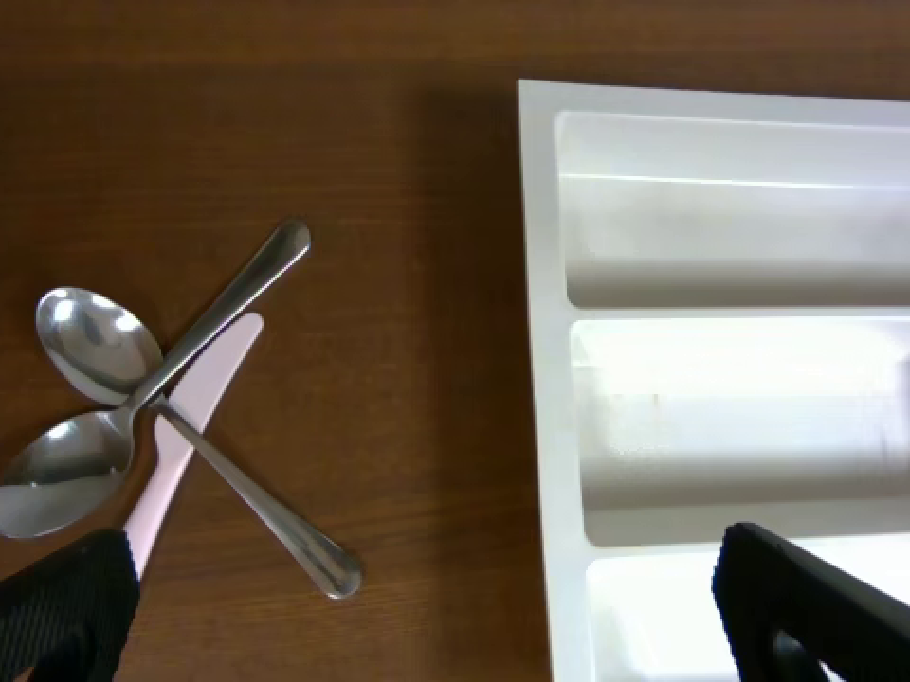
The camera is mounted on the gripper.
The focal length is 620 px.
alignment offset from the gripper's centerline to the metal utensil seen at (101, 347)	left by 0.152 metres; down by 0.054 metres
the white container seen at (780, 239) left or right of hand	right
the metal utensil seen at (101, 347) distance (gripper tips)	0.243 metres
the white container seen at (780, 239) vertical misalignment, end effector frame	down by 0.028 metres
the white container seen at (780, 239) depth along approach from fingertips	0.267 metres
